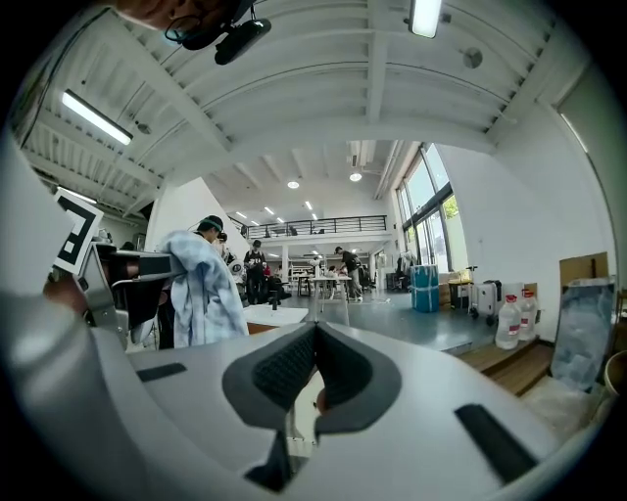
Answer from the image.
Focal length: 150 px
Find the difference in distance from the camera, the spot at (245, 199) versus the spot at (433, 332). [feet]
About 18.7 feet further away.

Camera-to-spot at (330, 118) range (feet)?
Approximately 4.8 feet.

Estimate, in the real 3D scene, the distance from the spot at (245, 199) to the spot at (376, 215). [feet]
The distance is about 22.0 feet.

distance camera the spot at (413, 172)
[feet]
The depth is 14.6 feet.

Of the spot at (417, 184) and the spot at (376, 215), which lies nearer to the camera?
The closer one is the spot at (417, 184).

